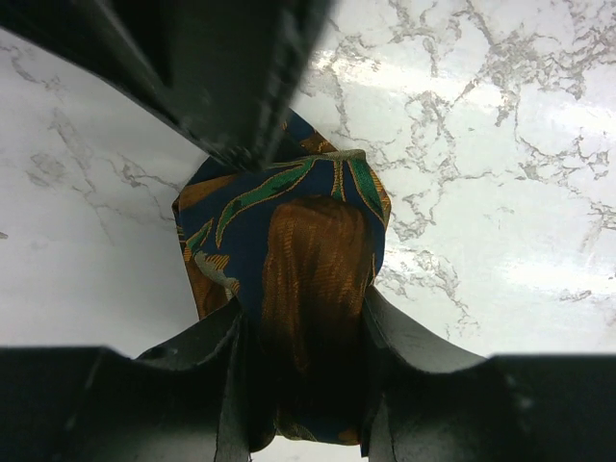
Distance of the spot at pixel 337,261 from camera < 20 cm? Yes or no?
Yes

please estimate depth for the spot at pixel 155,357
7.0 cm

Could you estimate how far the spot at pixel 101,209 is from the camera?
14.4 cm

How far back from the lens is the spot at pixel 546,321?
18.4 cm

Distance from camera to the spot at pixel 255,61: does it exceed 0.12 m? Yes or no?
No

